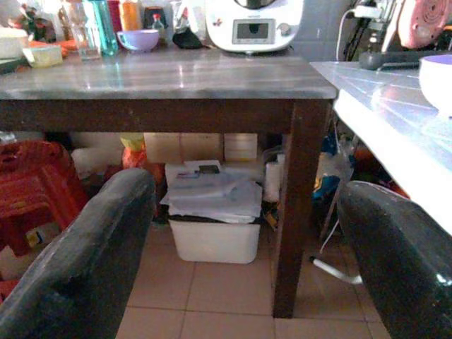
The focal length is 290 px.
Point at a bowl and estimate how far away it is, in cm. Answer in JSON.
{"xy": [142, 40], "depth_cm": 86.2}
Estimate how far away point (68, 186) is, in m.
0.791
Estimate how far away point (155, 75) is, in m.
0.580
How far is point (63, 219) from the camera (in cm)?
79.6
